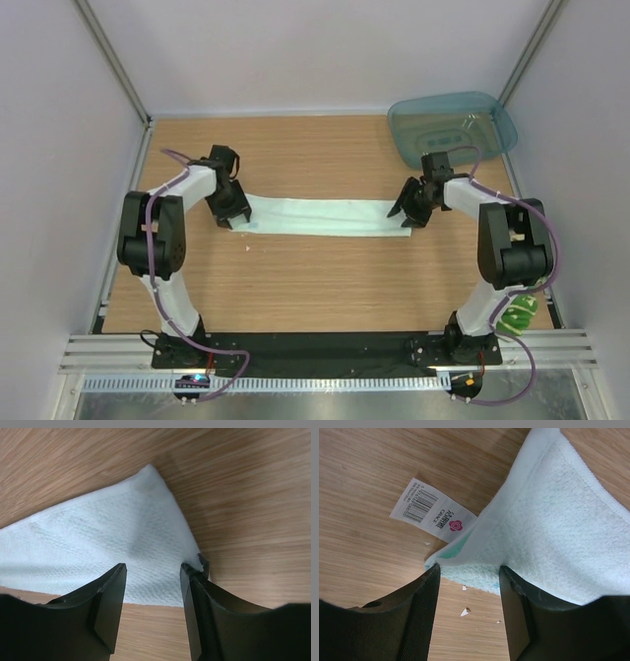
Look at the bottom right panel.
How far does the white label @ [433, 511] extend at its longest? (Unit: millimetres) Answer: 46 mm
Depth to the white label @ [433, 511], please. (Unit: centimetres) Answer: 12.1 cm
